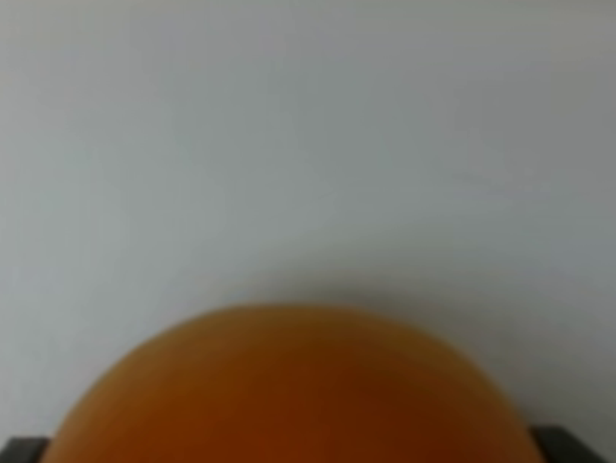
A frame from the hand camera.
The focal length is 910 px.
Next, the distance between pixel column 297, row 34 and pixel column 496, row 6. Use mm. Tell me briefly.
approx 31 millimeters
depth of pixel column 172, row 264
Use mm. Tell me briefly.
Depth: 141 millimeters.
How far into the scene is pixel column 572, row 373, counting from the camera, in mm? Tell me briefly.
138 millimeters from the camera.
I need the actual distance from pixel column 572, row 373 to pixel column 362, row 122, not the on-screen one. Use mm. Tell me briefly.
I'd say 49 millimeters.
